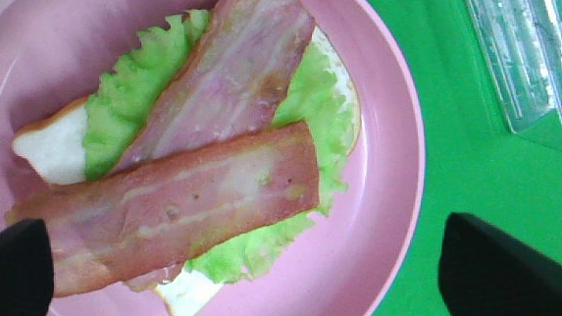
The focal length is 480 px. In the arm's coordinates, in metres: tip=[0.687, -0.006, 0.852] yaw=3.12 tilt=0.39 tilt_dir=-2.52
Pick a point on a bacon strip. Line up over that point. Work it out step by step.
Bacon strip: at (127, 225)
Where the gripper would land: (180, 174)
Gap right in the picture ≈ -0.022 m
Gap up in the picture ≈ -0.019 m
Picture right, in the arm's axes = (cos(yaw), sin(yaw)) = (cos(3.12), sin(3.12)) = (-1.000, 0.022)
Picture up, in the arm's axes = (-sin(yaw), cos(yaw)) = (-0.022, -1.000)
Move = gap right × picture right + gap up × picture up = -0.022 × (-1.000, 0.022) + (-0.019) × (-0.022, -1.000) = (0.022, 0.019) m
Goal = tip + move = (0.687, -0.006) + (0.022, 0.019) = (0.709, 0.013) m
Distance to move = √(0.022² + 0.019²) = 0.029 m
Lined up before the move (within 0.02 m)? 0.029 ≥ 0.02, so no
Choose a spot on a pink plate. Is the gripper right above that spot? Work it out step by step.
Pink plate: at (37, 53)
Where the gripper would land: (180, 174)
Gap right in the picture ≈ -0.053 m
Gap up in the picture ≈ 0.047 m
Picture right, in the arm's axes = (cos(yaw), sin(yaw)) = (cos(3.12), sin(3.12)) = (-1.000, 0.022)
Picture up, in the arm's axes = (-sin(yaw), cos(yaw)) = (-0.022, -1.000)
Move = gap right × picture right + gap up × picture up = -0.053 × (-1.000, 0.022) + 0.047 × (-0.022, -1.000) = (0.052, -0.048) m
Goal = tip + move = (0.687, -0.006) + (0.052, -0.048) = (0.739, -0.054) m
Distance to move = √(0.052² + (-0.048)²) = 0.071 m
Lined up (within 0.02 m)? 0.071 ≥ 0.02, so no
